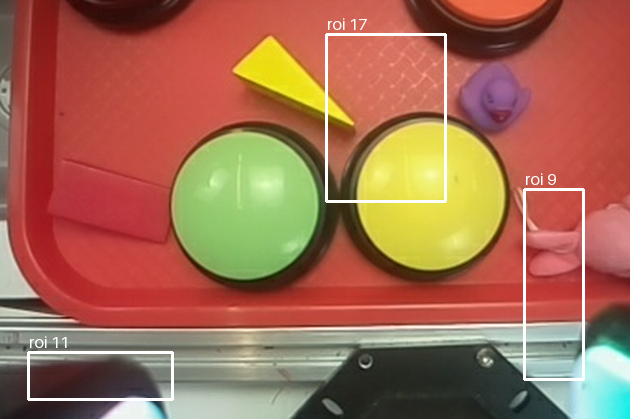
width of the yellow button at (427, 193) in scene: 0.081 m
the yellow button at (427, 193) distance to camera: 0.254 m
